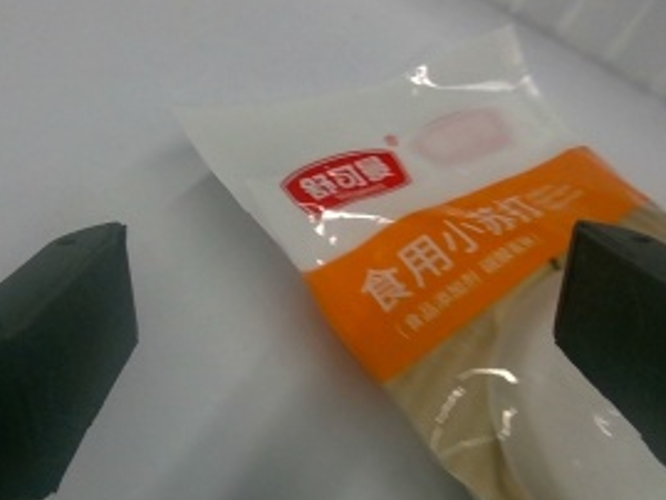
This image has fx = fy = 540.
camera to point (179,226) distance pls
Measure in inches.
6.3
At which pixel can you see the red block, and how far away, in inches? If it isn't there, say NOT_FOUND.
NOT_FOUND
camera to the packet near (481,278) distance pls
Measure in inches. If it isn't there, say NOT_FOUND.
6.0
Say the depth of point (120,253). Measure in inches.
3.6
